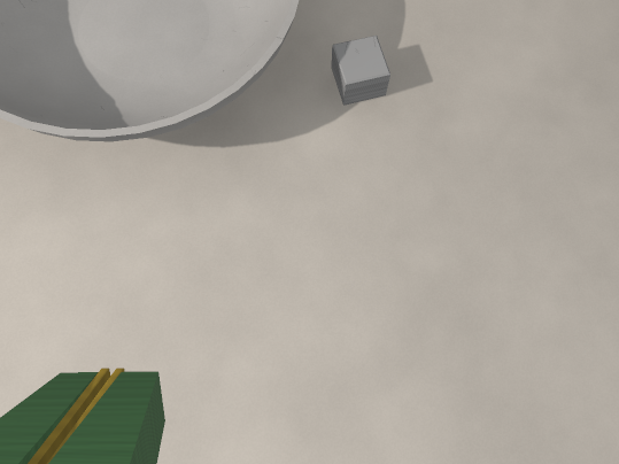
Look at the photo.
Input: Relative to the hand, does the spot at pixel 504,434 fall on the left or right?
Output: Right, as far as I can tell.
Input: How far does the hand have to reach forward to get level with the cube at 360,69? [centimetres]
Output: 18.1 centimetres or so.
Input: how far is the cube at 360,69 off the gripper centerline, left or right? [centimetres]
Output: Roughly 3.4 centimetres to the right for the cube at 360,69.
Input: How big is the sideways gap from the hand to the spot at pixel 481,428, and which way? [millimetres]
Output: It's 83 millimetres to the right.
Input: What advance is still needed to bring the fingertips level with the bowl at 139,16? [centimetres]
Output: Around 20.8 centimetres to go.
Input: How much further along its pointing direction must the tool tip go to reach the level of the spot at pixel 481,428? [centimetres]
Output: The spot at pixel 481,428 is 11.6 centimetres ahead.
